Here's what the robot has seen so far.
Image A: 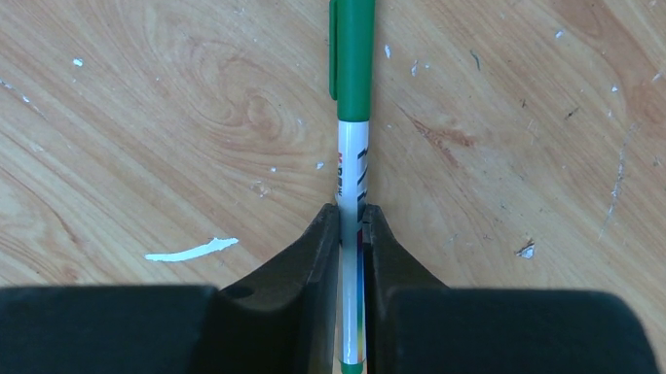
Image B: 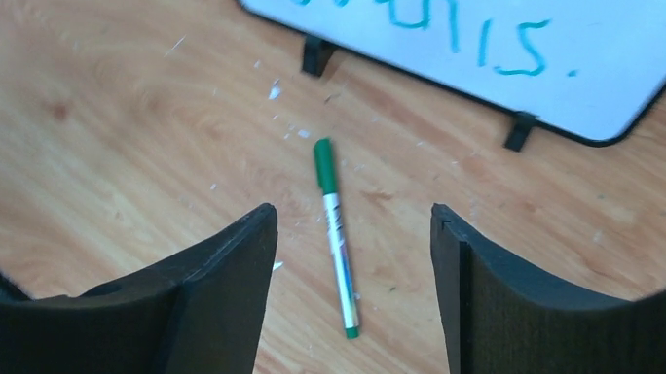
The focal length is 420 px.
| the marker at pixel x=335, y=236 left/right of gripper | Left |
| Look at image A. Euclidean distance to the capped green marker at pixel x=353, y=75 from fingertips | 49 mm |
